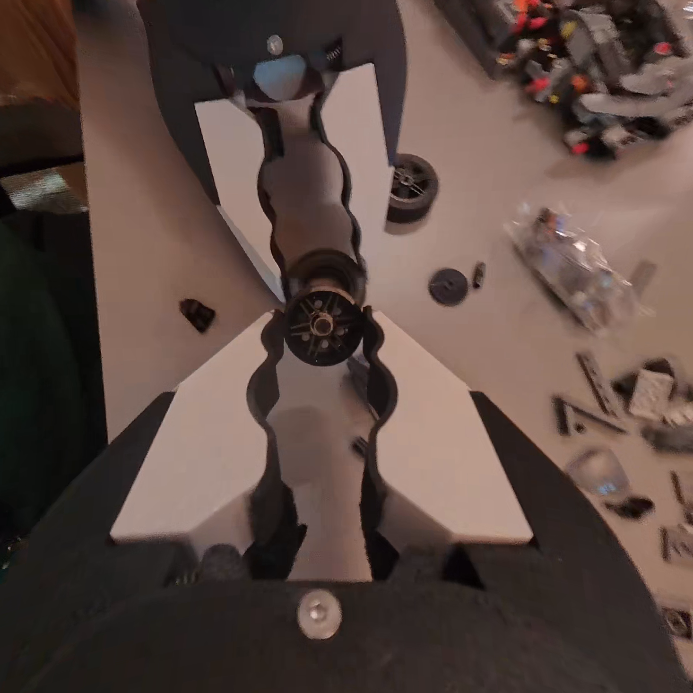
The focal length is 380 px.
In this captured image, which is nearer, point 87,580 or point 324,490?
point 87,580

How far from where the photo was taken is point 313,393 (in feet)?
0.691

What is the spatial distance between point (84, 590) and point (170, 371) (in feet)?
0.546

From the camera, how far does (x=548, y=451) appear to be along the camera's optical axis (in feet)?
0.701

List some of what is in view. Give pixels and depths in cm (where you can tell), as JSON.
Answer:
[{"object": "partly built grey model", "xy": [582, 44], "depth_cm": 24.9}, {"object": "tyre", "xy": [324, 267]}, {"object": "assembled wheel", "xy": [412, 188], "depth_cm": 23.9}]

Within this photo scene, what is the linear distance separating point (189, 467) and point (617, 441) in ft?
0.763

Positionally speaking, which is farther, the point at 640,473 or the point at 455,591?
the point at 640,473

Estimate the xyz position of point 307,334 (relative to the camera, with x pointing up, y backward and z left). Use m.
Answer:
(0.004, -0.142, 0.016)

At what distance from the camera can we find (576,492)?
0.238ft

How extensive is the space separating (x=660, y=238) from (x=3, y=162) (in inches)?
24.89

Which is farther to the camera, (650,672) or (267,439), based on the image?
(267,439)

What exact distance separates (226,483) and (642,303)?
0.896 ft

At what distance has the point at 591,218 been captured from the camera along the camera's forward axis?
0.261 metres

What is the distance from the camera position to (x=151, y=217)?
0.232 metres

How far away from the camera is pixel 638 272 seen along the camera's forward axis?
24.9 cm

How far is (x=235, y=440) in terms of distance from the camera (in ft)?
0.256

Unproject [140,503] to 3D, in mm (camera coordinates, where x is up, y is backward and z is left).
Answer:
(-28, -64, 37)

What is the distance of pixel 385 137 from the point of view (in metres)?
0.170
